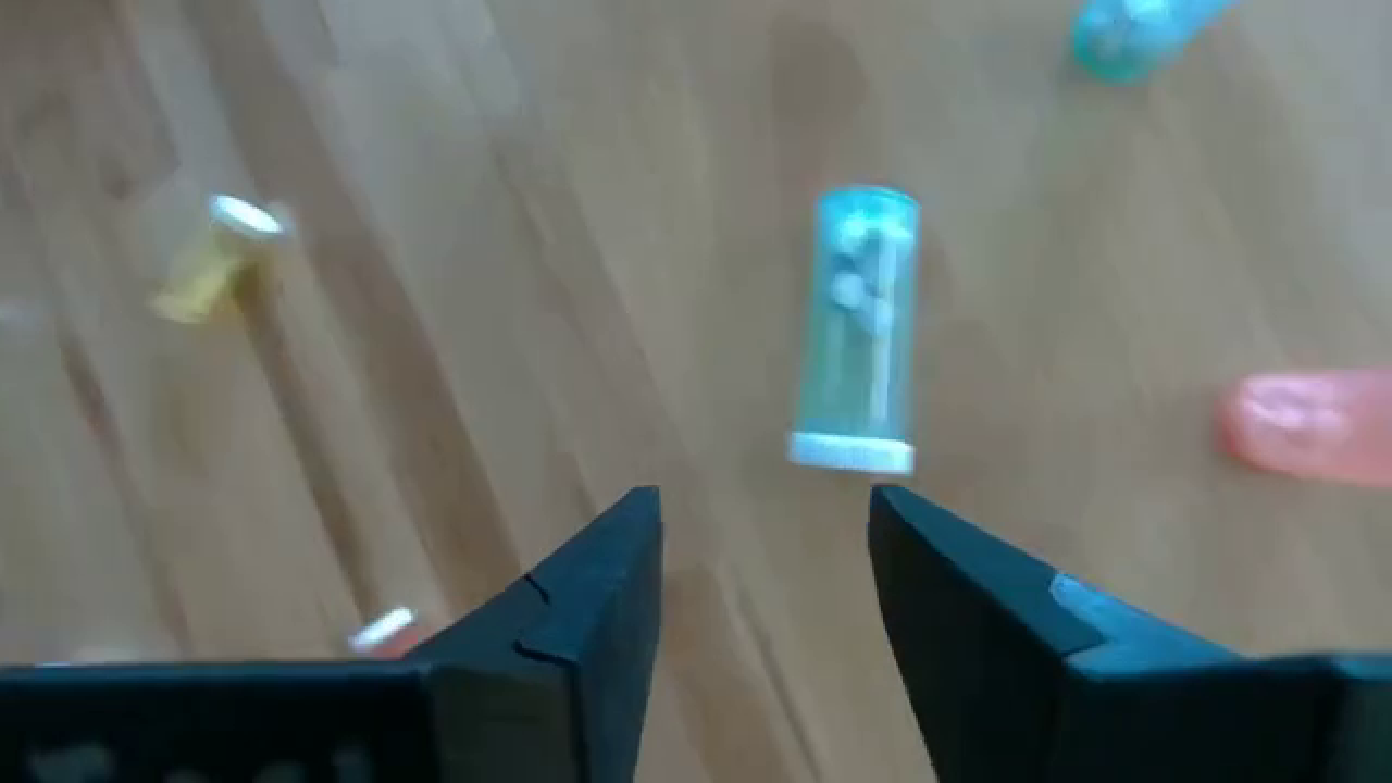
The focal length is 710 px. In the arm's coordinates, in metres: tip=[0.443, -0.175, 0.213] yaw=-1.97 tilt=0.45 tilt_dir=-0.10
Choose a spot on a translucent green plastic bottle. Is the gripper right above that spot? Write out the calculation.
Translucent green plastic bottle: at (855, 327)
Where the gripper would land: (799, 466)
Error right in the image ≈ 0.016 m
Error up in the image ≈ 0.039 m
Image right, in the arm's axes = (cos(yaw), sin(yaw)) = (cos(-1.97), sin(-1.97)) = (-0.389, -0.921)
Image up, in the arm's axes = (-sin(yaw), cos(yaw)) = (0.921, -0.389)
Move = error right · image right + error up · image up = 0.016 · (-0.389, -0.921) + 0.039 · (0.921, -0.389) = (0.030, -0.030) m
Target = tip + move = (0.443, -0.175) + (0.030, -0.030) = (0.473, -0.205) m
Length of the move = √(0.030² + (-0.030)²) = 0.042 m
Lined up (within 0.02 m)? 0.042 ≥ 0.02, so no
